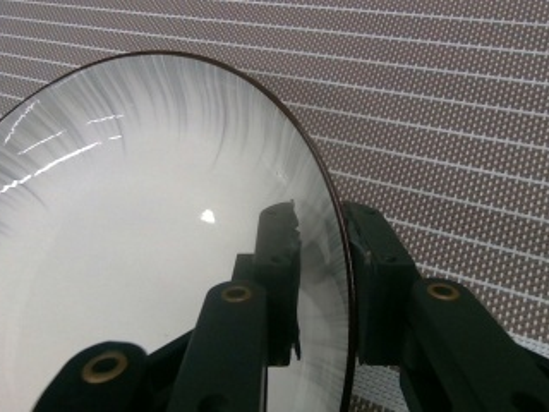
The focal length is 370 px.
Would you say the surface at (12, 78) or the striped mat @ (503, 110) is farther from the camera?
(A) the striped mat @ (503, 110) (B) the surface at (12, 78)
B
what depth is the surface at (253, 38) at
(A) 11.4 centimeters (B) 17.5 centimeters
B
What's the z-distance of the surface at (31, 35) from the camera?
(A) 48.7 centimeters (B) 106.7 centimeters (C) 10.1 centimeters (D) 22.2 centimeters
D
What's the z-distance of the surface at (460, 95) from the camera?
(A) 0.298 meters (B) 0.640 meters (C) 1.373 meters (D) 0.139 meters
D
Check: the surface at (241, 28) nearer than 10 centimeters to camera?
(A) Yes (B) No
B
